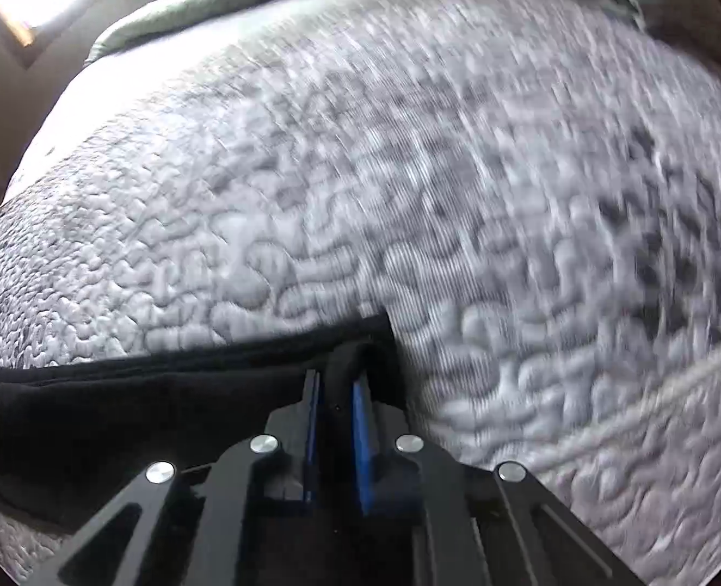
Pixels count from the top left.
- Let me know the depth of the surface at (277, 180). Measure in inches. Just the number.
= 8.1
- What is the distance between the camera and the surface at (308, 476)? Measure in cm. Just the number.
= 7.0
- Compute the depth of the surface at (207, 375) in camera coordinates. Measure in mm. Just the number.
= 153
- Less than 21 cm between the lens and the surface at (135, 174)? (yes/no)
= No.
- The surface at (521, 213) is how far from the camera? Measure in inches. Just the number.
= 6.3
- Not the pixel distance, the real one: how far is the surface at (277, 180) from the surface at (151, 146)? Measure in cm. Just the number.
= 21.8
